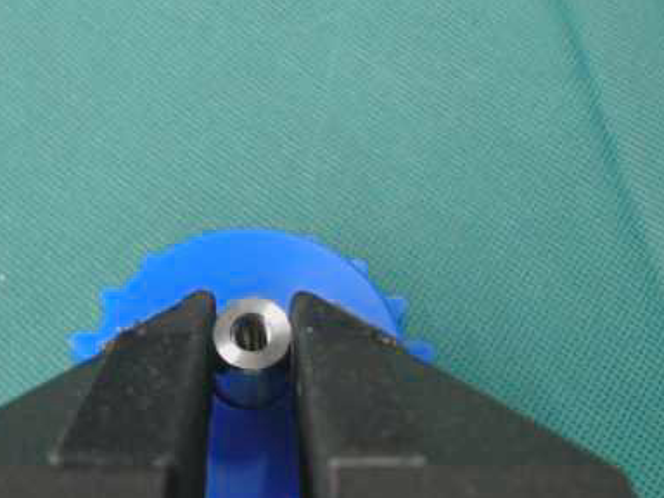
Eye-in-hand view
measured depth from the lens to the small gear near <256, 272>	18.2 cm
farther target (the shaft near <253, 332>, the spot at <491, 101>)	The spot at <491, 101>
